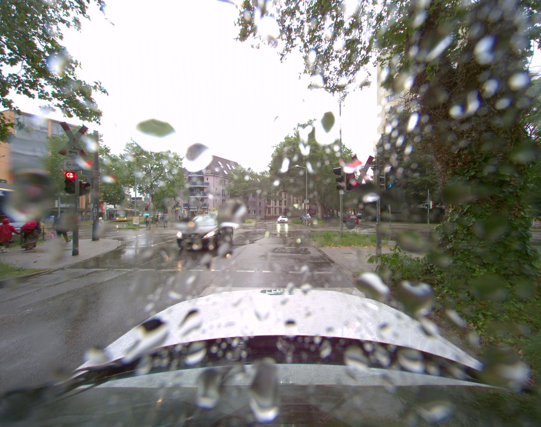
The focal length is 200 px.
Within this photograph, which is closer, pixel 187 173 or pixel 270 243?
pixel 270 243

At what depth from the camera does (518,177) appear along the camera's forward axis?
22.4 m

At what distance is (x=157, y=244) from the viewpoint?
10.2m

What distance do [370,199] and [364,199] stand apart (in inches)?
61.7

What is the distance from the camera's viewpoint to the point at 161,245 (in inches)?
384

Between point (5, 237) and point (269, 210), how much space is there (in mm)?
68560

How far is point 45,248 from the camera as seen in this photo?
9.48 m

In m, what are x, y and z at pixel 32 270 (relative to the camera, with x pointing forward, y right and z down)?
(5.42, -6.47, 1.54)

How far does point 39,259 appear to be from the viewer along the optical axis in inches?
287

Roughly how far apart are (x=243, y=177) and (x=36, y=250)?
4436 cm

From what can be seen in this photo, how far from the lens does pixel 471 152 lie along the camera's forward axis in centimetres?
2370

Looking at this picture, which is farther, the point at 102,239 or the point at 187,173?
the point at 187,173

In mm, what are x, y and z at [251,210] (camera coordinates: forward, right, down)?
(66876, -7530, -637)

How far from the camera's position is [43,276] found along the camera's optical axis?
17.4 feet

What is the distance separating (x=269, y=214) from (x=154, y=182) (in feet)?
145

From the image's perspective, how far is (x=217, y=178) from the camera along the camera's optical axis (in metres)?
54.9

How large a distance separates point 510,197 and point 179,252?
39211 mm

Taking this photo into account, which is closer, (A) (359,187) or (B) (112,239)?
(A) (359,187)

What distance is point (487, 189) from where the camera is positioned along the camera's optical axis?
78.3ft

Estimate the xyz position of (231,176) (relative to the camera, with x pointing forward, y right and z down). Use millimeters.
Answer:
(53828, -11415, -9292)

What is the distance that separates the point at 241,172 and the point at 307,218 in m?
29.4

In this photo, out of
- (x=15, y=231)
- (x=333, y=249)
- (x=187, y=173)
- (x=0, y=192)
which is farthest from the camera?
(x=187, y=173)

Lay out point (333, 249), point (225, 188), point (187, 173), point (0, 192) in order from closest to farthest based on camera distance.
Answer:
1. point (333, 249)
2. point (0, 192)
3. point (187, 173)
4. point (225, 188)
